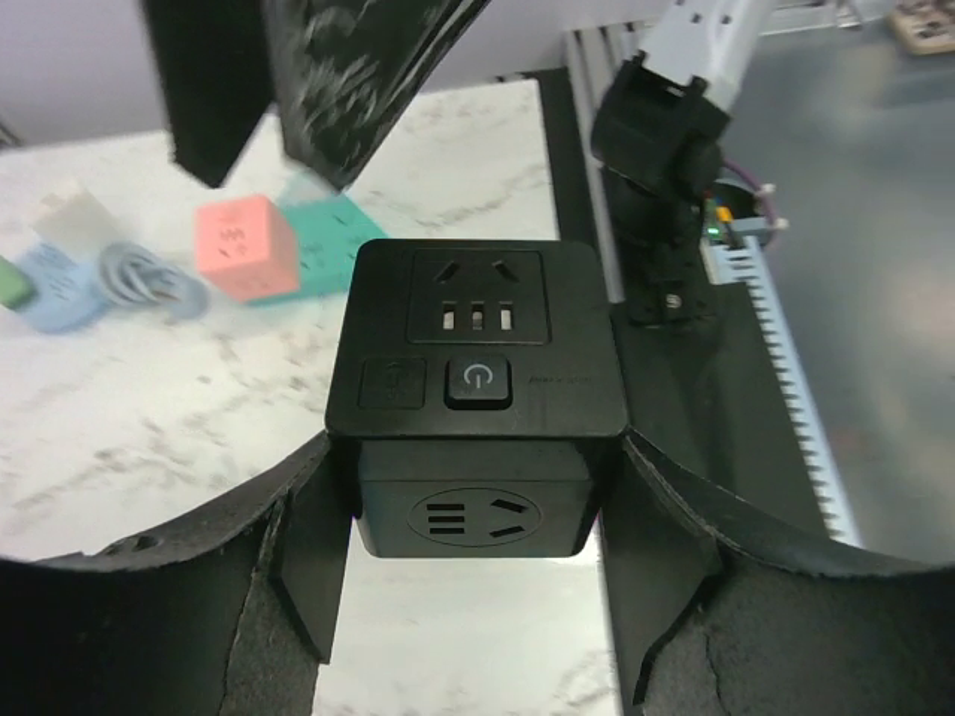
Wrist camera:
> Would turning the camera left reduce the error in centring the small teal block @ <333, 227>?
Yes
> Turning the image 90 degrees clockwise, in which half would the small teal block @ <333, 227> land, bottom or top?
Top
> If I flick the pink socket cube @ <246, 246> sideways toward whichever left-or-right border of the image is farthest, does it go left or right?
Right
